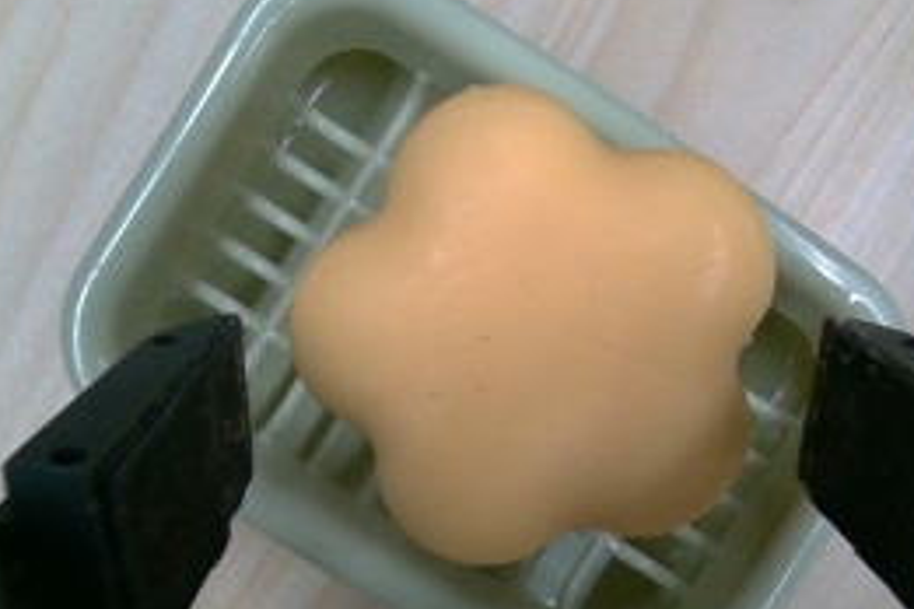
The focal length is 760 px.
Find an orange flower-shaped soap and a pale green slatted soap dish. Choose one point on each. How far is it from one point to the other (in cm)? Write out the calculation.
Orange flower-shaped soap: pixel (530, 316), depth ≈ 8.0 cm
Pale green slatted soap dish: pixel (155, 239), depth ≈ 11.4 cm
Gap in the image plane ≈ 5.5 cm
Depth gap = 11.4 - 8.0 = 3.4 cm
Distance = √(gap in the image plane² + depth gap²) = √(5.5² + 3.4²) = 6.5 cm
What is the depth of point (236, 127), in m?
0.116
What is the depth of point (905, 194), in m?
0.151
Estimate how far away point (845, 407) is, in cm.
9.1
